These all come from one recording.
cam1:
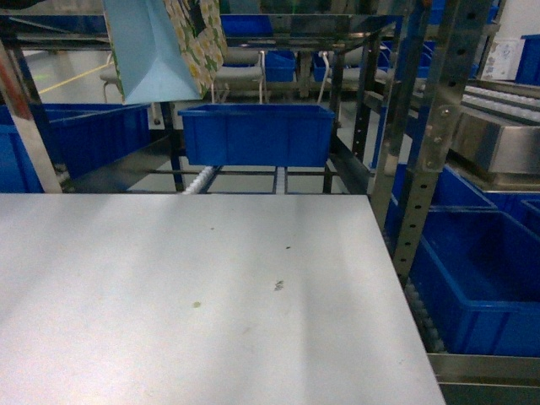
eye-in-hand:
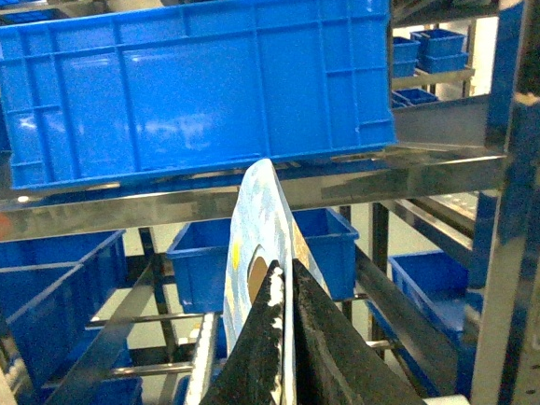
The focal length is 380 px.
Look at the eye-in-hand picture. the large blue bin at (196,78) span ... 15.3 in.
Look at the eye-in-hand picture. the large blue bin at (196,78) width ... 6.4 in.
